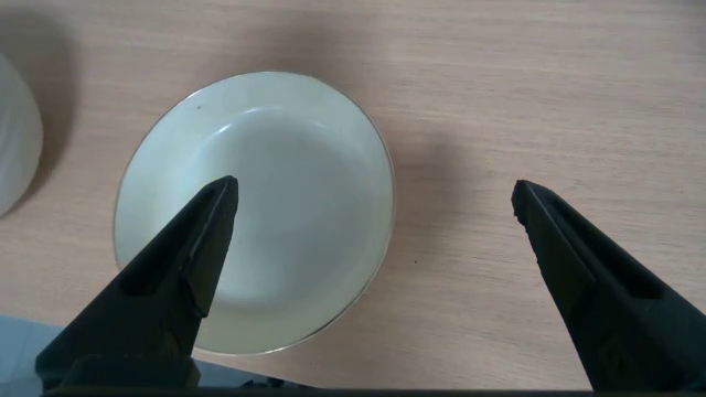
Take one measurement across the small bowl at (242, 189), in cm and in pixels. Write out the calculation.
Physical size ≈ 13.5 cm
Endpoints: (167, 112), (351, 302)
Size in the image = sqrt((351 - 167)^2 + (302 - 112)^2) = 264 px
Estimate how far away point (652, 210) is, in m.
0.17
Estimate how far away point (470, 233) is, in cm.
17.8
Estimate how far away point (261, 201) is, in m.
0.20
